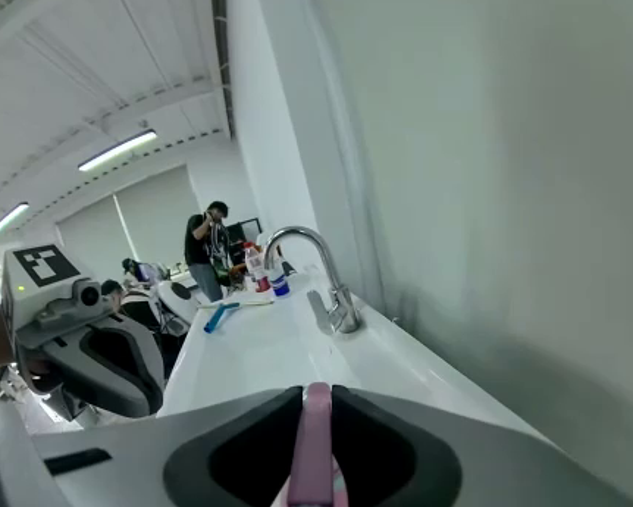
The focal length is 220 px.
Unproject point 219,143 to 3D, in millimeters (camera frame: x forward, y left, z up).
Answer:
(3602, 1708, 1974)

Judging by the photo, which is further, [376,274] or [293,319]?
[376,274]

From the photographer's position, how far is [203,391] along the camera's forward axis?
413 mm

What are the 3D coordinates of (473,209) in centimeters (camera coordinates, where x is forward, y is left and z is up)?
(35.9, -29.0, 8.7)

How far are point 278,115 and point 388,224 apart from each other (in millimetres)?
543

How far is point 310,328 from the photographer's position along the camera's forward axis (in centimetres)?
56.1

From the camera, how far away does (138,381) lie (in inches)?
5.09

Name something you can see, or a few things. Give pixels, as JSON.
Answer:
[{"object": "bottle", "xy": [313, 465]}]

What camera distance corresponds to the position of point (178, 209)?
3.686 metres

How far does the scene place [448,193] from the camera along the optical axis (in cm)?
40.4

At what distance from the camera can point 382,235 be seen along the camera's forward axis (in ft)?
2.264

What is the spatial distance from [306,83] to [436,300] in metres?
0.740

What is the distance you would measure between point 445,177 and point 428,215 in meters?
0.103

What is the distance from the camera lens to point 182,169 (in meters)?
3.582

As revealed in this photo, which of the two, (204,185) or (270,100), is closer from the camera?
(270,100)

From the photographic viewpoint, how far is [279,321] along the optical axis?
0.643 metres

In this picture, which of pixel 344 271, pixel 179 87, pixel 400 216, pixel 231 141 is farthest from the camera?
pixel 231 141

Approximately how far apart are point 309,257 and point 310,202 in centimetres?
28.8
